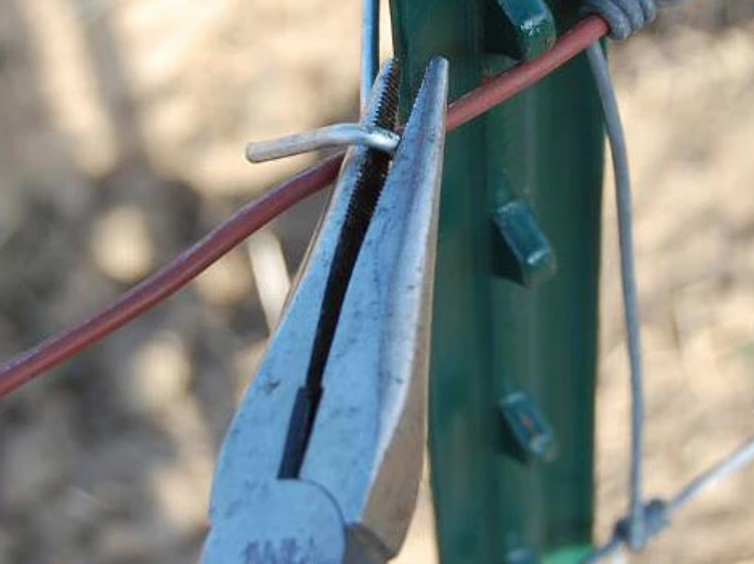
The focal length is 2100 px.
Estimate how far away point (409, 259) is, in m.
0.33
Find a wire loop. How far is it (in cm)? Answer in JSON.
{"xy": [621, 7], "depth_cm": 36.5}
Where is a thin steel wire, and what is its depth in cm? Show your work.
Pixel: (626, 283)
Endpoints: (597, 42), (640, 543)
Apparent span = √((640 − 597)² + (543 − 42)²) = 503 px
True span ≈ 9.8 cm
Distance from the camera = focal length × true span / apparent span = 2100 × 9.8 / 503 = 40.9 cm
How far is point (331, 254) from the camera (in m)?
0.34
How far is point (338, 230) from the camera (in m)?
0.34
